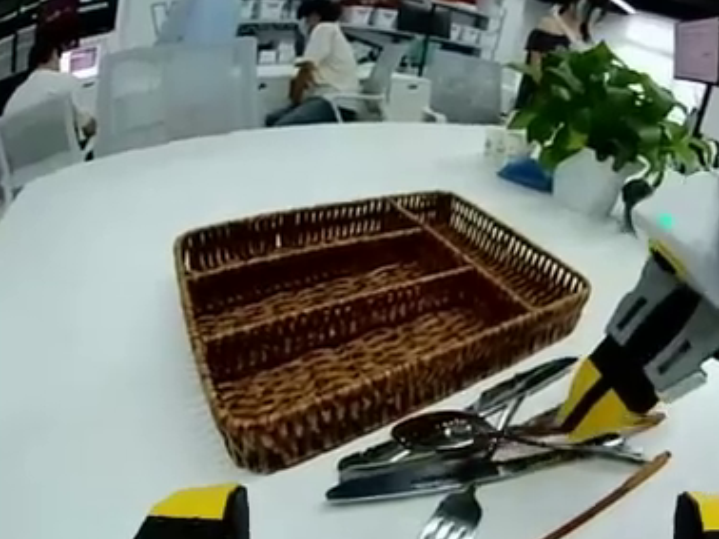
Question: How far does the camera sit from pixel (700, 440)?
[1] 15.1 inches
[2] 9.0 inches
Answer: [2]

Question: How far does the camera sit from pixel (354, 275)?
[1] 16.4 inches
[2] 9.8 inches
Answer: [1]

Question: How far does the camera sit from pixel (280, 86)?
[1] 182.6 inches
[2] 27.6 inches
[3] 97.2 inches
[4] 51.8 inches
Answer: [3]

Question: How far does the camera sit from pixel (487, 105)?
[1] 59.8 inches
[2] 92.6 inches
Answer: [2]

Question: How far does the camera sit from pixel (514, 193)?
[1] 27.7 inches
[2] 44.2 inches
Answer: [1]

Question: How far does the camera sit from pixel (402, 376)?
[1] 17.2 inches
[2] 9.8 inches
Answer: [2]

